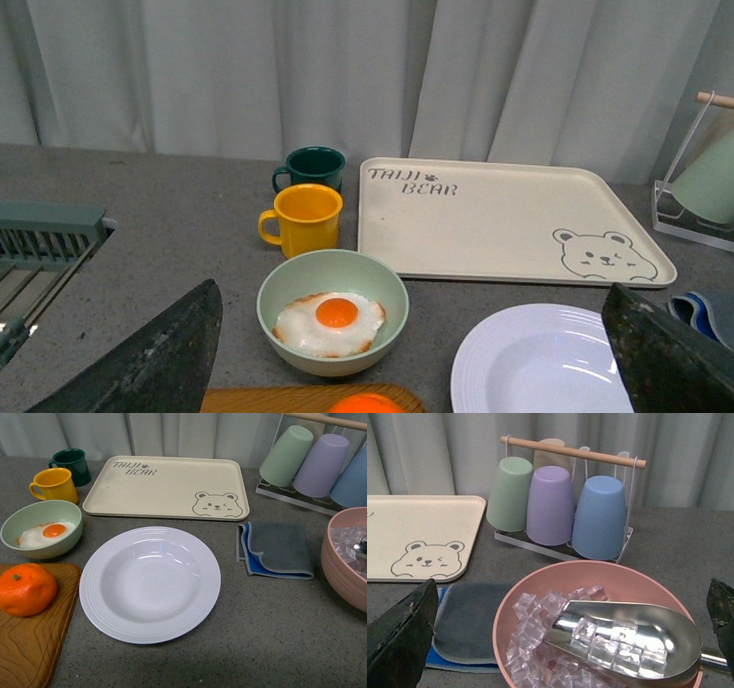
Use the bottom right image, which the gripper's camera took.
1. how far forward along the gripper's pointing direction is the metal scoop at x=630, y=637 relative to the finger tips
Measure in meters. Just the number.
0.137
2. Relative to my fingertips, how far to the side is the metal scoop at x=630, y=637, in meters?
right by 0.080
